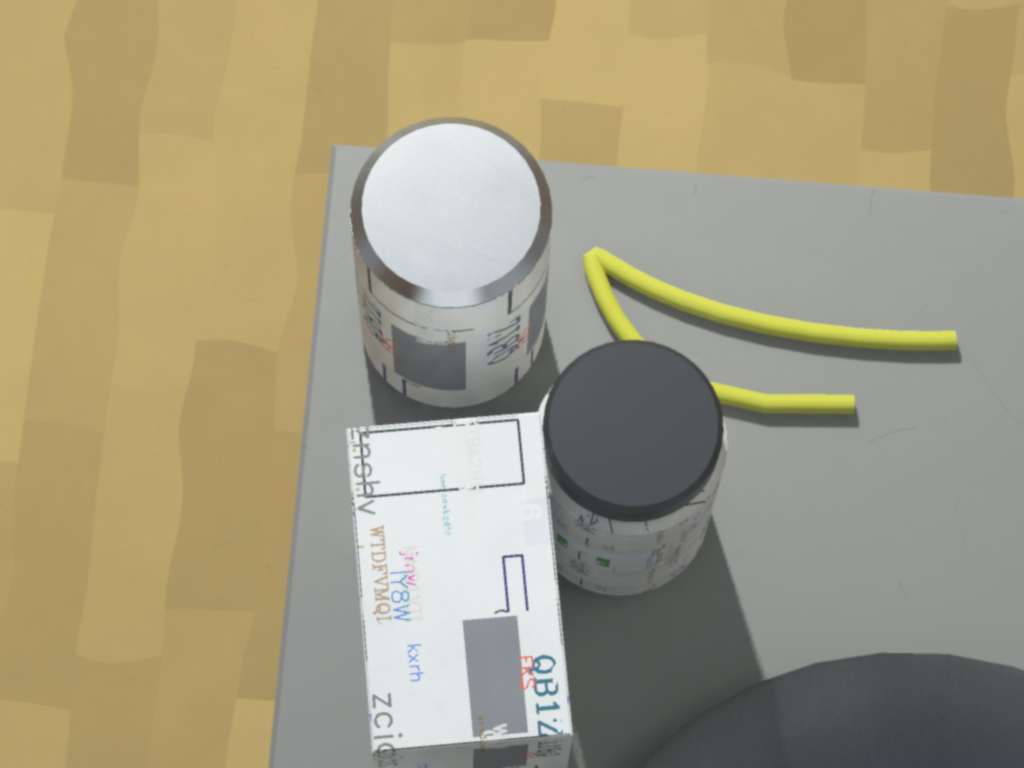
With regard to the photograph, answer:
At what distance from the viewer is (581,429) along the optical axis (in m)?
1.042

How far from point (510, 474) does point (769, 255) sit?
0.744 feet

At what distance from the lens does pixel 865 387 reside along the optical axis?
1.163 m

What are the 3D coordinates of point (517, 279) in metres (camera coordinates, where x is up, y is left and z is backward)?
(0.034, -0.002, -1.048)

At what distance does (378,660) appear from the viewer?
968 millimetres

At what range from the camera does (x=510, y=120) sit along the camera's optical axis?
6.713 feet

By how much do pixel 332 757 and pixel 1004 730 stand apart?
0.761 ft

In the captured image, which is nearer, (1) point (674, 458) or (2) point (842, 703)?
(1) point (674, 458)

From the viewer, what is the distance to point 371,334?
1123mm

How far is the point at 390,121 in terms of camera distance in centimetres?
204.5

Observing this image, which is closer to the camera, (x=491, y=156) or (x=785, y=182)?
(x=491, y=156)

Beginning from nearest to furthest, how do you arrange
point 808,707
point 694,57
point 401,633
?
point 401,633 → point 808,707 → point 694,57

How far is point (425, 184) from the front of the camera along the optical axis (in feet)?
3.457

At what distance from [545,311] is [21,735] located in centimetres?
87.3

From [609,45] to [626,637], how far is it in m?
0.976

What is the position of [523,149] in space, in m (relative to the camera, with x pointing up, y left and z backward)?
(0.077, -0.004, -1.061)

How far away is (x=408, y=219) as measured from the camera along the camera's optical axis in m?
1.050
